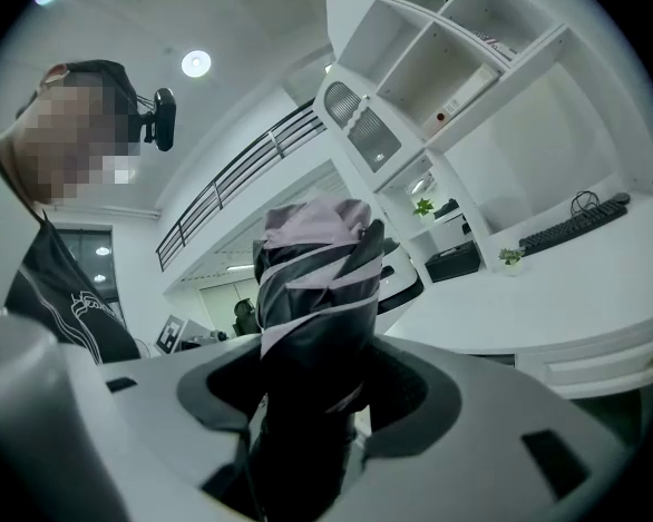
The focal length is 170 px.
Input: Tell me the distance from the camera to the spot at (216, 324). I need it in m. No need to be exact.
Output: Around 4.2 metres.
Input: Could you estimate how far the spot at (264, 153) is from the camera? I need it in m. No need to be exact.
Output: Around 2.4 metres.
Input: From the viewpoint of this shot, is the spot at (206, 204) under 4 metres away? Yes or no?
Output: Yes.
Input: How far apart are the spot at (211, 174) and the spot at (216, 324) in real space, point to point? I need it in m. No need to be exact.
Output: Around 4.0 metres.
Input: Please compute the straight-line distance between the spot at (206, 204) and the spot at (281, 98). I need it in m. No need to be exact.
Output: Around 2.6 metres.
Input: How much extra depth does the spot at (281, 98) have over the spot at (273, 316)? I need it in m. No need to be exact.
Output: Around 2.4 metres.
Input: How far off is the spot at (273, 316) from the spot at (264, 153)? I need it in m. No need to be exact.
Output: Around 3.1 metres.
